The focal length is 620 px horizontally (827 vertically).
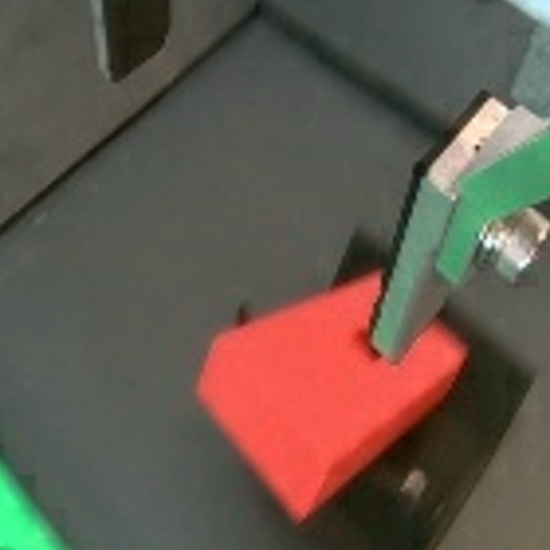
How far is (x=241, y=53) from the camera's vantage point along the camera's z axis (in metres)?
0.534

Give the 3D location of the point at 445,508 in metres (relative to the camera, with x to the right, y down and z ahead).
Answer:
(0.090, 0.093, 0.335)

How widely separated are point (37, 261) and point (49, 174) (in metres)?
0.055

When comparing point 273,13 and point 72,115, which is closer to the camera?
point 72,115

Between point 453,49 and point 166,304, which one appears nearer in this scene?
point 166,304

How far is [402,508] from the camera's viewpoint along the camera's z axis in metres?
0.281

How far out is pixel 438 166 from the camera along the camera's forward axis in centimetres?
10.4

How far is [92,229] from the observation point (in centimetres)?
44.3

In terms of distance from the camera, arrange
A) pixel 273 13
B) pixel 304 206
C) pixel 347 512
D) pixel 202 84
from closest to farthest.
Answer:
pixel 347 512 → pixel 304 206 → pixel 202 84 → pixel 273 13

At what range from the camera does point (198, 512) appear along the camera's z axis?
1.123ft

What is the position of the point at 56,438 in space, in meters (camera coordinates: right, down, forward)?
(-0.133, 0.075, 0.364)

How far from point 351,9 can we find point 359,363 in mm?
287

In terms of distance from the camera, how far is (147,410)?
0.372 m

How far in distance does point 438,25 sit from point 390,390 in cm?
26.4

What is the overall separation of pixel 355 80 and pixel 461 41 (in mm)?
85

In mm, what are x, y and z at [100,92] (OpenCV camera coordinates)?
(-138, -108, 475)

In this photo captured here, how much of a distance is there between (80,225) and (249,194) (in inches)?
4.97

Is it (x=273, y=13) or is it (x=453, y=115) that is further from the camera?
(x=273, y=13)

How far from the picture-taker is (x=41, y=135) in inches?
17.76

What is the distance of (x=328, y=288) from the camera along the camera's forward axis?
1.360 feet

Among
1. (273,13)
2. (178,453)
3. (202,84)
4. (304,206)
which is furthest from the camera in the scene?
(273,13)

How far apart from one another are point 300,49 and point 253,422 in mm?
342

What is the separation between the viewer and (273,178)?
18.24 inches
